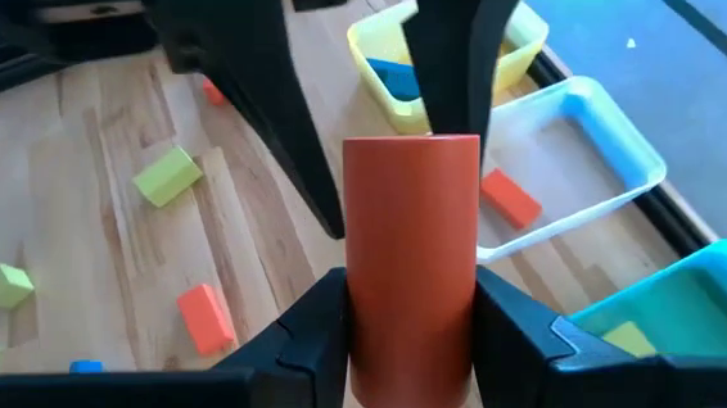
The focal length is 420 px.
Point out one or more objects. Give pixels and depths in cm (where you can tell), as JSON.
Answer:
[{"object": "red-orange cylinder block", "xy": [411, 250], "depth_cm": 8.3}, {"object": "clear bin", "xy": [614, 149]}, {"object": "red block", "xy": [510, 196], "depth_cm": 40.9}, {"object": "blue block", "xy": [393, 76], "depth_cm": 48.2}, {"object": "yellow bin", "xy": [519, 40], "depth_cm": 46.6}]

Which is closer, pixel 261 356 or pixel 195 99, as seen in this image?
pixel 261 356

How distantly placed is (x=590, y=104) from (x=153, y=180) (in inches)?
17.94

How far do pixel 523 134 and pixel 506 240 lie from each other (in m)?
0.128

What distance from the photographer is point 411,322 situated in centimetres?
8.5

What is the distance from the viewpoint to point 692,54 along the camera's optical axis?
1523 millimetres

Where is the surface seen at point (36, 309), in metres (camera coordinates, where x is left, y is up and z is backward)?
(0.330, -0.107, -0.414)

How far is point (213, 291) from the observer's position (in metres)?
0.409

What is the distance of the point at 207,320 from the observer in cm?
38.2

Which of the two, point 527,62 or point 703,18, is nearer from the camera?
point 527,62

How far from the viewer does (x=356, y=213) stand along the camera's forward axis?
0.087 m

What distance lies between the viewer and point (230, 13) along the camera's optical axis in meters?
0.091

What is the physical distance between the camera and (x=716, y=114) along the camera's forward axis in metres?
1.410

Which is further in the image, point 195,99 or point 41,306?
point 195,99

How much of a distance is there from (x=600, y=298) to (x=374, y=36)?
366 mm

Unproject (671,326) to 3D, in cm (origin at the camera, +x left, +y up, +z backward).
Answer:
(-27.4, -10.9, -36.2)

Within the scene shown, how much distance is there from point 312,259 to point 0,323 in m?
0.319

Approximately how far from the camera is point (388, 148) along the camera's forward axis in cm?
8.1
